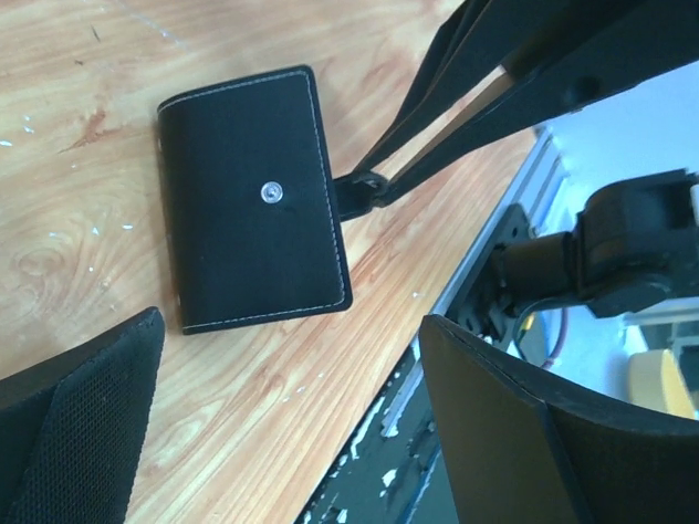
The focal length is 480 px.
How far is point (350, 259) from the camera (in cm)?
30.0
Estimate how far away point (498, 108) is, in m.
0.155
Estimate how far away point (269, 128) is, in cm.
19.6
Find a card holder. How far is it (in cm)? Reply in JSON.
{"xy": [250, 195], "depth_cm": 19.7}
